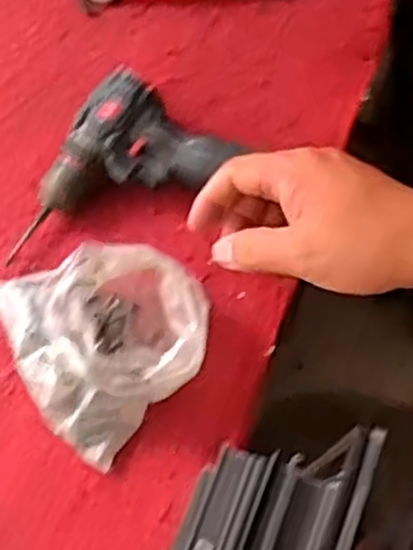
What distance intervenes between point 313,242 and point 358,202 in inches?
1.37

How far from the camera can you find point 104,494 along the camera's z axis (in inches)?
24.11

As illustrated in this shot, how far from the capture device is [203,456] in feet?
2.085

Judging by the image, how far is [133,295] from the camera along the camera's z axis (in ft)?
2.152

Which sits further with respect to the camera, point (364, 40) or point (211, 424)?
point (364, 40)

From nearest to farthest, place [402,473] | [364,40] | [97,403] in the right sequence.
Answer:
[97,403] < [364,40] < [402,473]

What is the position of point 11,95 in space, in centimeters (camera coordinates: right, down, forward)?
(-18.6, -17.2, 72.4)

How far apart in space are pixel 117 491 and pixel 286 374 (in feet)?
3.542

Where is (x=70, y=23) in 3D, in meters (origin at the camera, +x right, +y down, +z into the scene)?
(-0.132, -0.244, 0.736)

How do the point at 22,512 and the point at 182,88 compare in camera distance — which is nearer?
the point at 22,512

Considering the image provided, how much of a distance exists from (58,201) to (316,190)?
1.009 feet

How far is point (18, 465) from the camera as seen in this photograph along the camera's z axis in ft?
2.022

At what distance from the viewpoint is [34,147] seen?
708 mm

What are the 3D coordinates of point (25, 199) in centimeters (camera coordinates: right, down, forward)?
(-16.7, -7.0, 69.5)

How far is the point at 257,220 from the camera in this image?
19.82 inches

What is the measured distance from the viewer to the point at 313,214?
42.8 centimetres

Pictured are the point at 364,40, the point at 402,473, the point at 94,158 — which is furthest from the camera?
the point at 402,473

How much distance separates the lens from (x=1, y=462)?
24.24 inches

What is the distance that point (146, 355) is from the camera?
23.28 inches

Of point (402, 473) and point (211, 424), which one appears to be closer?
point (211, 424)

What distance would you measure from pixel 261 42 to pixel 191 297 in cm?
28.3

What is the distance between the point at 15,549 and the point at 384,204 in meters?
0.397

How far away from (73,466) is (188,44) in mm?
413
